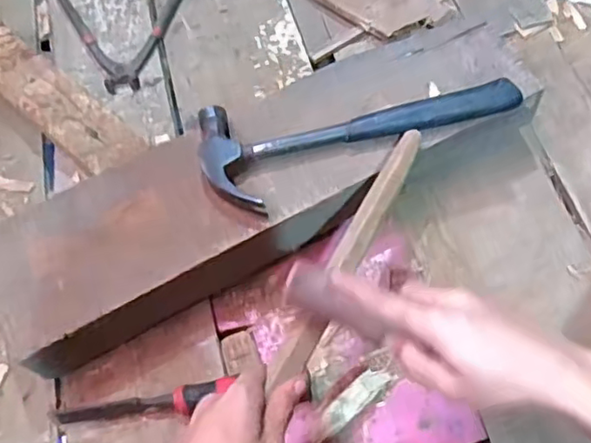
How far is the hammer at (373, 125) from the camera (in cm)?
60.6
